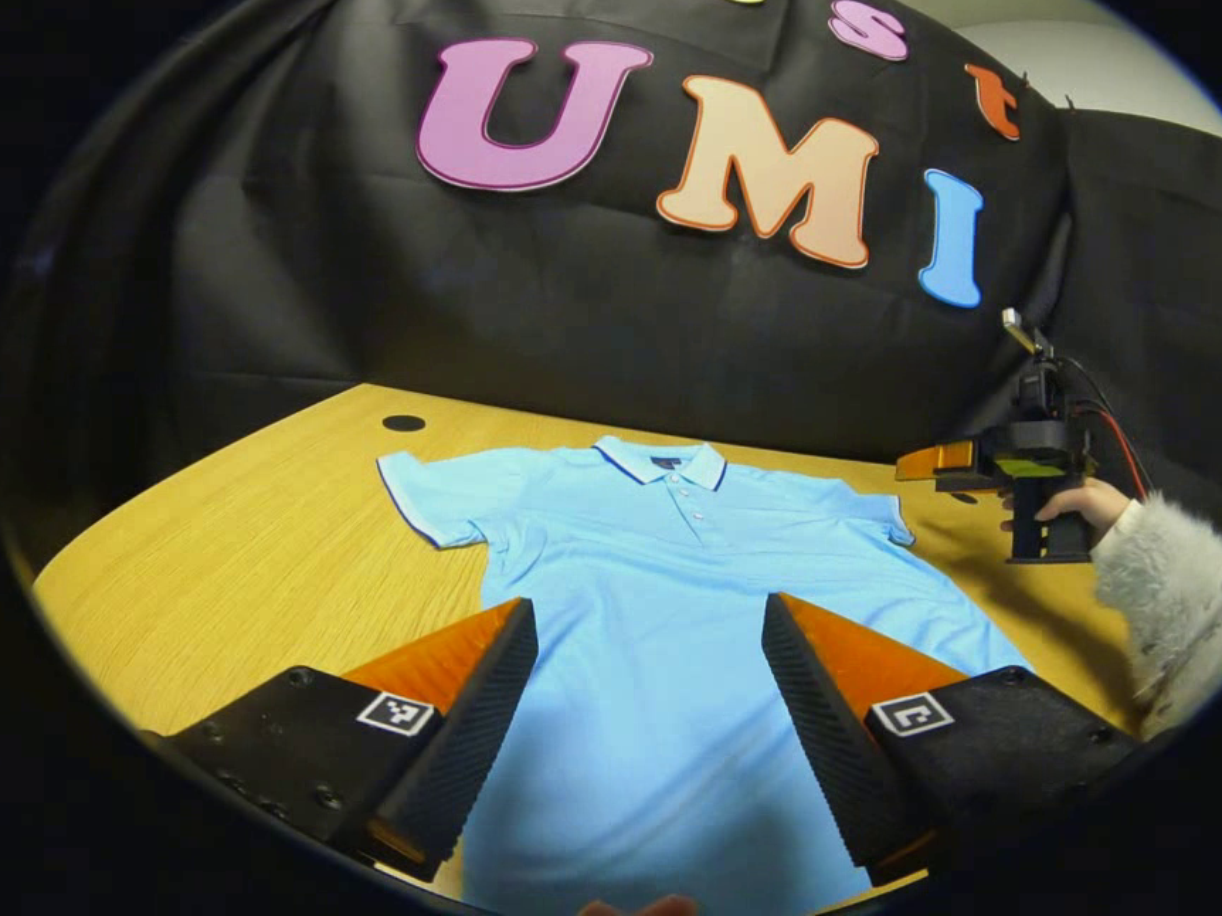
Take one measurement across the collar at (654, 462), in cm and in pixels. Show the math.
Physical size ≈ 14.6 cm
Opposite edges: (607, 458), (725, 468)
Size in the image = √((725 − 607)² + (468 − 458)²) = 118 px
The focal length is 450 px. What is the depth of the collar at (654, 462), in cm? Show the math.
Distance from the camera = focal length × physical size ÷ size in the image = 450 × 14.6 ÷ 118 = 55.7 cm
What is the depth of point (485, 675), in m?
0.091
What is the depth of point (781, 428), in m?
0.679
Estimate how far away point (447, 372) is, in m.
0.588
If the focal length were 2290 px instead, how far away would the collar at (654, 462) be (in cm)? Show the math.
Distance from the camera = focal length × physical size ÷ size in the image = 2290 × 14.6 ÷ 118 = 283.3 cm
